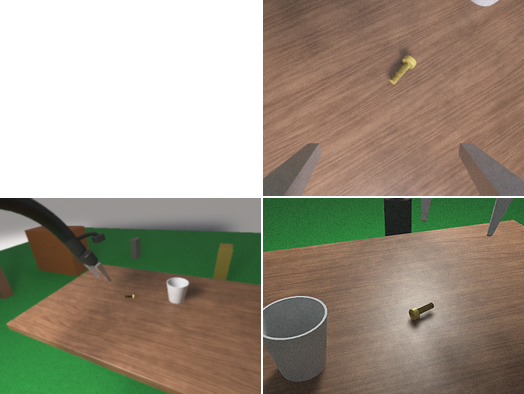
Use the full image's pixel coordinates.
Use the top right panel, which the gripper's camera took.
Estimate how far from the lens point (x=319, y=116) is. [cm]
About 24.2 centimetres.

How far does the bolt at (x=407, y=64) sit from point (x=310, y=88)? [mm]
roughly 134 millimetres

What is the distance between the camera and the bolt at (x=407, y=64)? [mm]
Estimated at 261 millimetres.

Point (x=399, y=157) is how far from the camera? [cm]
Around 25.4 centimetres.

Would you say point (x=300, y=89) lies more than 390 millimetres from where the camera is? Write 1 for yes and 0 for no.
0

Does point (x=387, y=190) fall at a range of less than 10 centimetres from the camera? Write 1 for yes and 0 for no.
0

